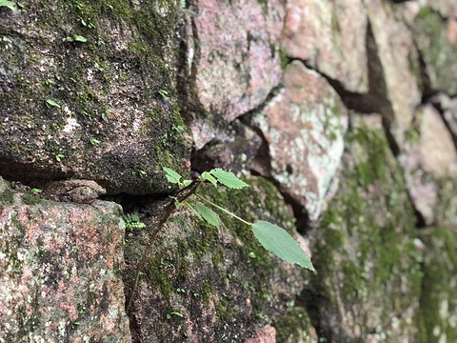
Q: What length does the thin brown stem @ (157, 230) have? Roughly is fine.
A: ~14 centimeters
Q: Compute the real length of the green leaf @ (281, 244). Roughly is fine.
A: ~7 centimeters
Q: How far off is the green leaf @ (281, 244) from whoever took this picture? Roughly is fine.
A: ~69 centimeters
